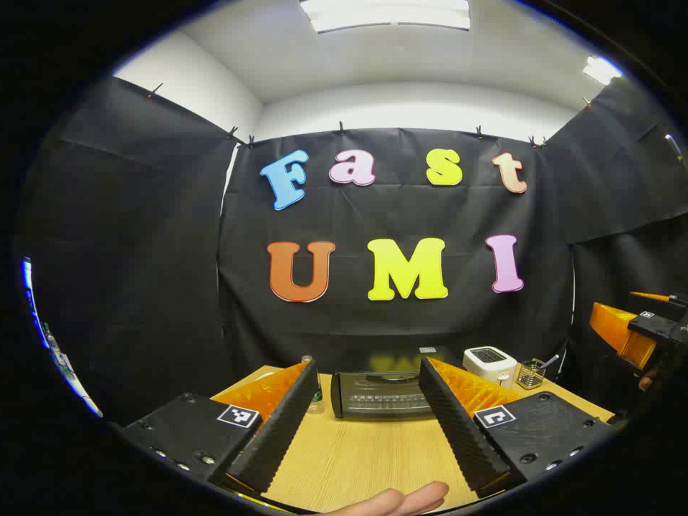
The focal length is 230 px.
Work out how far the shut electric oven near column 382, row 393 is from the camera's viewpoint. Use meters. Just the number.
0.44
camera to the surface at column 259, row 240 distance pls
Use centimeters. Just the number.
99
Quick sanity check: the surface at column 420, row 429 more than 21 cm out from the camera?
Yes
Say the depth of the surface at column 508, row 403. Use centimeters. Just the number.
6
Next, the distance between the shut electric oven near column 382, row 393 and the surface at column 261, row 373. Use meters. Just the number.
0.54
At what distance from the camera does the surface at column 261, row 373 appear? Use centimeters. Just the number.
75
